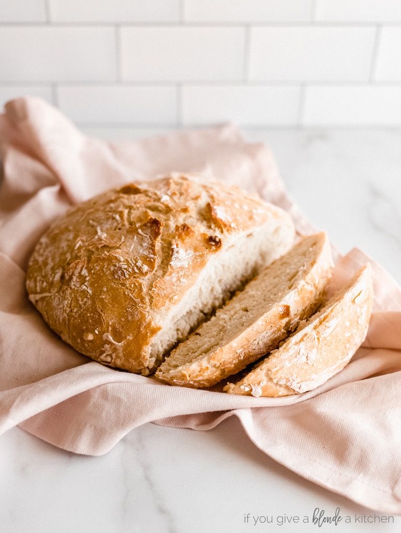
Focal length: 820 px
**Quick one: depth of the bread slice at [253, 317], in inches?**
22.7

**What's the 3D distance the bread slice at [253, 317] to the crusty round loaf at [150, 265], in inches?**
3.2

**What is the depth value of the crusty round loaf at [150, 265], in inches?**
23.0

